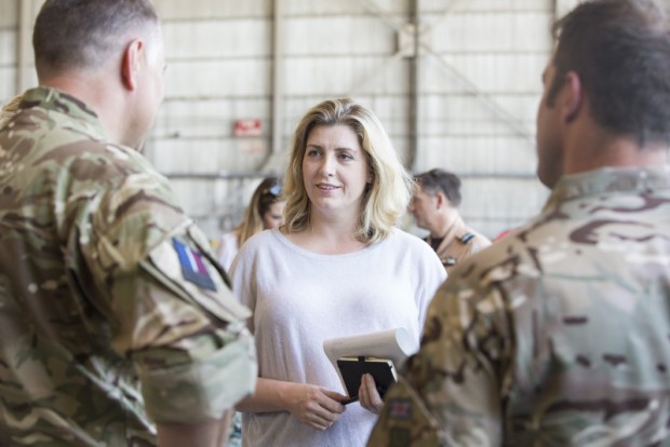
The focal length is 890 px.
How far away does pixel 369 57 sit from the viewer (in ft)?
52.3

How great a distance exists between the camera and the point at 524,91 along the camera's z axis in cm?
1563

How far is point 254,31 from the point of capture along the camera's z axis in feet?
53.3

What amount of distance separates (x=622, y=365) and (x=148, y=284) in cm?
73

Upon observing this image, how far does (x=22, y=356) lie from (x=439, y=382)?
2.46 feet

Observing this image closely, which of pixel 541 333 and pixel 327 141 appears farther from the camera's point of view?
pixel 327 141

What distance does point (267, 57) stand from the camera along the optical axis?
16.2 meters

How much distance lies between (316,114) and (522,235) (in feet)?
4.99

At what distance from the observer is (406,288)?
8.66ft

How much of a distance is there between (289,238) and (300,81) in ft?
44.9

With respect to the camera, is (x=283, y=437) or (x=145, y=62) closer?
(x=145, y=62)

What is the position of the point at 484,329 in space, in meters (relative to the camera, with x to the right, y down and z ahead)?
(0.22, 0.16, 1.30)

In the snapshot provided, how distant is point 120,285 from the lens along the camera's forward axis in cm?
143

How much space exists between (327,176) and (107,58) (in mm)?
1153

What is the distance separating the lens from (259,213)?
5.07 meters

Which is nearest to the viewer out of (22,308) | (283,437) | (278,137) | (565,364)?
(565,364)

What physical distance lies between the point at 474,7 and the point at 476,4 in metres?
0.04

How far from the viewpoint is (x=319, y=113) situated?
2807 mm

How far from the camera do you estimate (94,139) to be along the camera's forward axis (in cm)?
159

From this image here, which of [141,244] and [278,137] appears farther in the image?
[278,137]

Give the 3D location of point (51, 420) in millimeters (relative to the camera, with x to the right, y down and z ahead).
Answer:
(-500, 347, 1573)

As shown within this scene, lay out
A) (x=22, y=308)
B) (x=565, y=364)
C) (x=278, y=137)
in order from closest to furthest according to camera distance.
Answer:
1. (x=565, y=364)
2. (x=22, y=308)
3. (x=278, y=137)

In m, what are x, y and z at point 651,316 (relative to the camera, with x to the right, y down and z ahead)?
(0.45, 0.13, 1.29)
